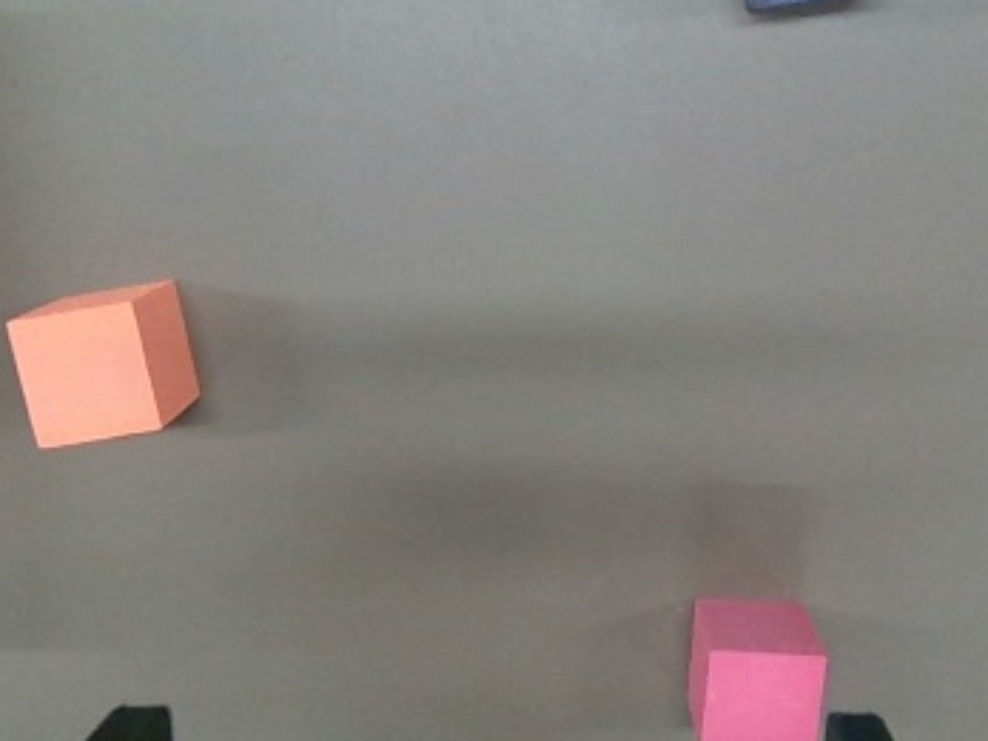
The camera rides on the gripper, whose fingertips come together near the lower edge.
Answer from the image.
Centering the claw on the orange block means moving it 8 inches left and 0 inches up.
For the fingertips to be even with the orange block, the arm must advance 14 inches.
